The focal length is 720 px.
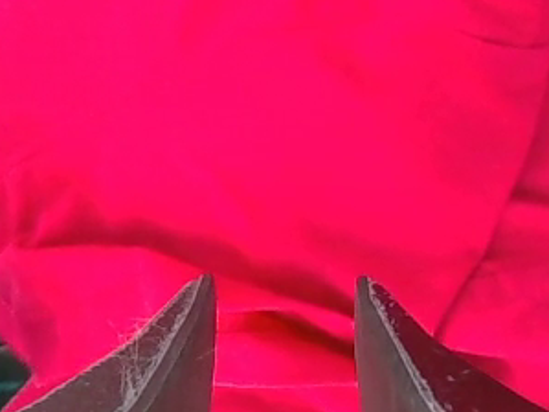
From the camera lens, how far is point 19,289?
9.91 inches

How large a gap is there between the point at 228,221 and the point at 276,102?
0.04 m

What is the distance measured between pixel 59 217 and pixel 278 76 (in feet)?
0.33

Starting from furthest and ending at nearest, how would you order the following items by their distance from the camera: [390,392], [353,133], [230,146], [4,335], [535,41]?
[4,335] > [230,146] > [353,133] > [535,41] > [390,392]

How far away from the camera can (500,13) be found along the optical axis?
0.558 ft

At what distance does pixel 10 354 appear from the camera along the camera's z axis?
0.23 meters

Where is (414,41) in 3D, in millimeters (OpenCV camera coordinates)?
(36, -42, 182)

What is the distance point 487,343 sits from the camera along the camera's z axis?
0.18 m

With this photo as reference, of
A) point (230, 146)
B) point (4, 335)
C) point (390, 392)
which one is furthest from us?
point (4, 335)

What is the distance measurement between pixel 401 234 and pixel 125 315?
98 millimetres

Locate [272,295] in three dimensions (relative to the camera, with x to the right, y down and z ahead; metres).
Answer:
(0.000, 0.026, 0.209)

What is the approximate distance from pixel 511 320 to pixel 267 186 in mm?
79

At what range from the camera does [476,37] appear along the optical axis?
174 mm

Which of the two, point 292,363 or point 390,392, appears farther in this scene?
point 292,363

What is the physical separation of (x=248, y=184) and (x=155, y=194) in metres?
0.04

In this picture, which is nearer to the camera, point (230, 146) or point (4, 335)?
point (230, 146)

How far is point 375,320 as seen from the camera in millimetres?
121

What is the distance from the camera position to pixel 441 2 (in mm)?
176

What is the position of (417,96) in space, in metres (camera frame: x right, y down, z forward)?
(0.037, -0.029, 0.186)

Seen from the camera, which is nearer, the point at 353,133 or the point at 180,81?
the point at 353,133

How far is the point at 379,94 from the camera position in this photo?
19.1 cm

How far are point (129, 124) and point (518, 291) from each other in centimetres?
13.1

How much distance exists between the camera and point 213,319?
0.14 metres
